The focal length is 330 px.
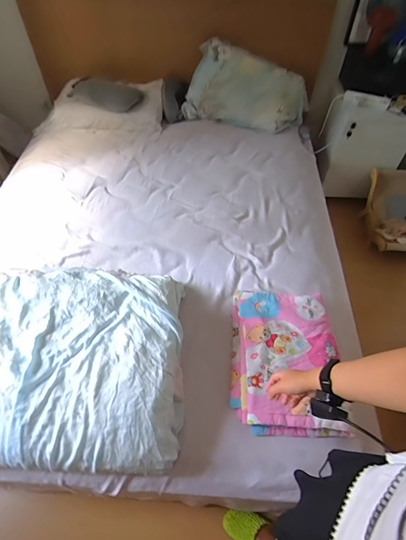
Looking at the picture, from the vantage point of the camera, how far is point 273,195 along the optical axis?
157.2 centimetres

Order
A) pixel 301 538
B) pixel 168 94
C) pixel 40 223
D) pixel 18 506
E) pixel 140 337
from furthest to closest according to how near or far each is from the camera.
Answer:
1. pixel 168 94
2. pixel 40 223
3. pixel 18 506
4. pixel 140 337
5. pixel 301 538

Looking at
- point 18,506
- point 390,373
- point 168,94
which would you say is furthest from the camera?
point 168,94

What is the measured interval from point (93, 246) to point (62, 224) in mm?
202

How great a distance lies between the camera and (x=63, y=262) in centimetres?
131.7

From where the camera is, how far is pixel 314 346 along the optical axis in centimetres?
105.8

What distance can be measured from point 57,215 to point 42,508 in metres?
1.164

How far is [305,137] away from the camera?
2.025 metres

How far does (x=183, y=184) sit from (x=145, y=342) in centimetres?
96.5

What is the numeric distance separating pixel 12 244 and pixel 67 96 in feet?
3.706

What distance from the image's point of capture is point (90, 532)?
121.7 cm

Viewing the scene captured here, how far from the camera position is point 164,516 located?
1.254m

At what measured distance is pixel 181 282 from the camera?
1.244 metres

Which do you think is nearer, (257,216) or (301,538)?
(301,538)

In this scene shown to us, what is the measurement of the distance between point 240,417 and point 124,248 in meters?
0.793

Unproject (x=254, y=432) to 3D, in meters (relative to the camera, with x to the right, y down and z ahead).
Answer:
(0.146, 0.465, 0.946)

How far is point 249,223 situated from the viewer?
1.453 m

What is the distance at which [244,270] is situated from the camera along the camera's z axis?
1.303 metres

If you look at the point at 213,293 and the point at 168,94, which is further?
the point at 168,94

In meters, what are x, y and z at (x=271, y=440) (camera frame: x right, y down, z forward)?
(0.195, 0.486, 0.947)

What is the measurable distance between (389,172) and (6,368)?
75.10 inches

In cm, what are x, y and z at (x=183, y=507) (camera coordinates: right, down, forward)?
(-7.4, 90.2, 126.1)

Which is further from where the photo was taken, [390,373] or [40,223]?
[40,223]
